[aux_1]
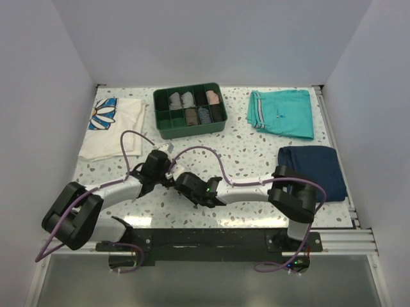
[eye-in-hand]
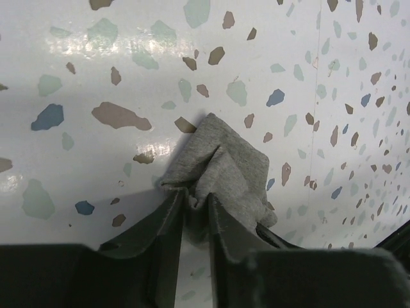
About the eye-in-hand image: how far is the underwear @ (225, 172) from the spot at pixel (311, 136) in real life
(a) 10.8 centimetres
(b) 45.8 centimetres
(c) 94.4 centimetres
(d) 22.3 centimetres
a
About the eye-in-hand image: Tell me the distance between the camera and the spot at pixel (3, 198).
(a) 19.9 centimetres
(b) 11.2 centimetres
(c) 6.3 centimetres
b
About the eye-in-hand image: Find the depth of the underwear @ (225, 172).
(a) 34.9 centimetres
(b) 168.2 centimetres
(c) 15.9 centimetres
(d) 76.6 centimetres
c
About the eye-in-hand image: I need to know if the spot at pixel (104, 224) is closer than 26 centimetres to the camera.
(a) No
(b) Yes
b
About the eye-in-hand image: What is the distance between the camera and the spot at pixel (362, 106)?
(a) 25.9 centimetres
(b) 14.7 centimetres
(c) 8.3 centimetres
a
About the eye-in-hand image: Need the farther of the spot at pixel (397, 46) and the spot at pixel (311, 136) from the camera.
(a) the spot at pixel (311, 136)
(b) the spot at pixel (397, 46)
b
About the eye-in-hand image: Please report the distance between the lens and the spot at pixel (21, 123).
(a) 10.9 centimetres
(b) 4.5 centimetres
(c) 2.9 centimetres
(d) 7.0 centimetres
a
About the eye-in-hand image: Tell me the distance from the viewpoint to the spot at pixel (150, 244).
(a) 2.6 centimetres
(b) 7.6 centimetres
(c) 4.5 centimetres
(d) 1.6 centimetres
b
